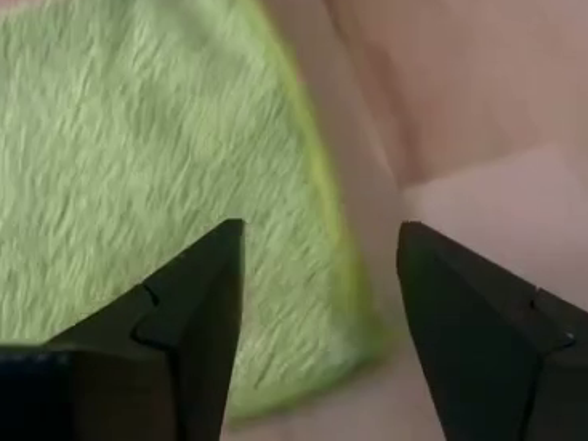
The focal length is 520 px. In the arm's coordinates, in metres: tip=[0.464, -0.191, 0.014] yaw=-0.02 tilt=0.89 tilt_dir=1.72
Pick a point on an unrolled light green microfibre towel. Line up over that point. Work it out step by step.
Unrolled light green microfibre towel: at (4, 167)
Spot straight below the gripper: (341, 271)
Offset right in the image ≈ -0.103 m
Offset up in the image ≈ 0.039 m
Image right, in the arm's axes = (cos(yaw), sin(yaw)) = (cos(-0.02), sin(-0.02)) = (1.000, -0.020)
Image up, in the arm's axes = (-sin(yaw), cos(yaw)) = (0.020, 1.000)
Move = offset right × image right + offset up × image up = -0.103 × (1.000, -0.020) + 0.039 × (0.020, 1.000) = (-0.102, 0.041) m
Goal = tip + move = (0.464, -0.191) + (-0.102, 0.041) = (0.362, -0.150) m
Length of the move = √((-0.102)² + 0.041²) = 0.110 m
Lined up to begin with (within 0.02 m)? 0.110 ≥ 0.02, so no
